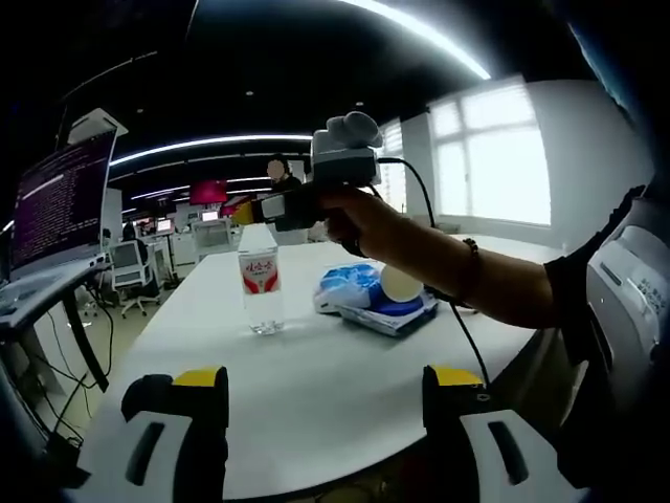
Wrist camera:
The surface at x=260, y=186 is further than the surface at x=405, y=357 by how much? A rough figure will do. Answer in a sentence. Answer: Compared with the surface at x=405, y=357, the surface at x=260, y=186 is farther from the lens by 5.19 m.
The surface at x=319, y=167 is further than the surface at x=289, y=430 by how much? A rough figure will do. Answer in a sentence. Answer: Compared with the surface at x=289, y=430, the surface at x=319, y=167 is farther from the lens by 0.06 m.
The surface at x=463, y=224 is further than the white tabletop at pixel x=314, y=388 by how much? A rough figure will do. Answer in a sentence. Answer: Compared with the white tabletop at pixel x=314, y=388, the surface at x=463, y=224 is farther from the lens by 2.24 m.
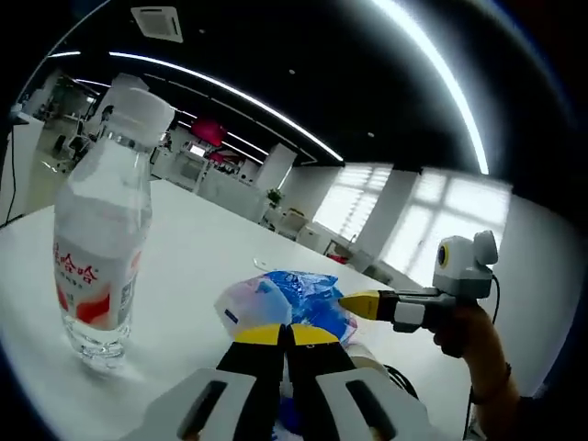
The surface at x=285, y=164 is further than the surface at x=220, y=196 by how much? A rough figure will do. Answer in a sentence. Answer: Compared with the surface at x=220, y=196, the surface at x=285, y=164 is farther from the lens by 4.67 m.
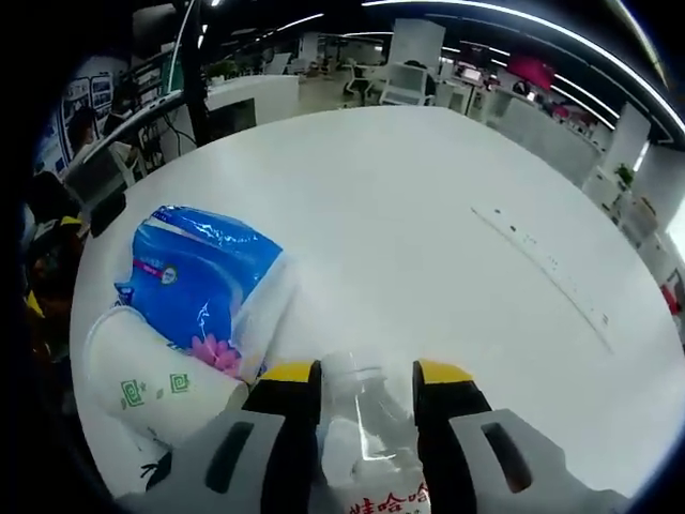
The surface at x=320, y=205 is further than the blue tissue pack at pixel x=198, y=281 by how much? A rough figure will do. Answer in a sentence. Answer: Compared with the blue tissue pack at pixel x=198, y=281, the surface at x=320, y=205 is farther from the lens by 0.13 m.
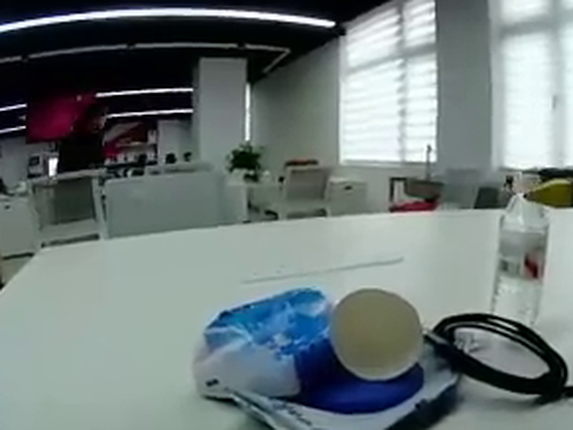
The white round table at pixel x=121, y=361 is further than the blue plastic pack at pixel x=262, y=340 by how much? A rough figure will do. Answer in a sentence. Answer: Compared with the blue plastic pack at pixel x=262, y=340, the white round table at pixel x=121, y=361 is farther from the lens by 0.09 m.
